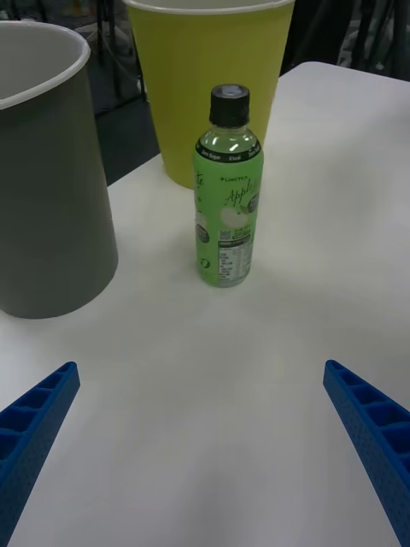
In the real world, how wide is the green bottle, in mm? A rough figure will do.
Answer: 57
